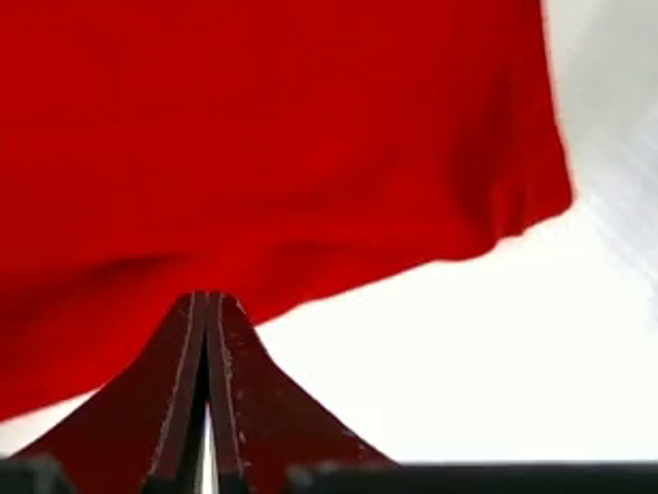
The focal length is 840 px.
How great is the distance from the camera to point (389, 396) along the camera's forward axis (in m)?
0.304

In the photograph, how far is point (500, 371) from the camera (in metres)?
0.329

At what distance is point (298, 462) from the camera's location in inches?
3.07

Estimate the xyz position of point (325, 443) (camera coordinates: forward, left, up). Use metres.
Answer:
(0.083, 0.001, -0.019)

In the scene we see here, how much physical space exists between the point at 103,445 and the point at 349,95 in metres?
0.206

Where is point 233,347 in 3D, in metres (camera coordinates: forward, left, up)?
(0.113, 0.013, -0.013)

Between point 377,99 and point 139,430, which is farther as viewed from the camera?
point 377,99

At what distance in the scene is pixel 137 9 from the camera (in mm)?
229

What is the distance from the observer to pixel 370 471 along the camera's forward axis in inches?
1.36

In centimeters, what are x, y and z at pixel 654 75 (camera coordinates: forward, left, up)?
(34.9, -12.8, 6.8)

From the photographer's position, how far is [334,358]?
0.289 m

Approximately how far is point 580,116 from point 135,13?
18.1 cm

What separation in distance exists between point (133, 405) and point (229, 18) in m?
0.176

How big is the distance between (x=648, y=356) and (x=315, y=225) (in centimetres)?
17.7

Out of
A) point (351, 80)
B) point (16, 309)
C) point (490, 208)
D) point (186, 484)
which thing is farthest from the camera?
point (490, 208)

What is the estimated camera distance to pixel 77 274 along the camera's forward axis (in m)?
0.228

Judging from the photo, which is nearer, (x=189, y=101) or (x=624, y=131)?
(x=189, y=101)

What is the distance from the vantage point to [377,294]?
29.5 cm

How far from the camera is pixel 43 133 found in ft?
0.713

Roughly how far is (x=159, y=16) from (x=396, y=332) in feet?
0.451

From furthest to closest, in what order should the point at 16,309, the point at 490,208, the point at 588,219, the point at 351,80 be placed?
the point at 588,219, the point at 490,208, the point at 351,80, the point at 16,309

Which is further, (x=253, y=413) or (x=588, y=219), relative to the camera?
(x=588, y=219)

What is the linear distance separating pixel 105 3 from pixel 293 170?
78 mm
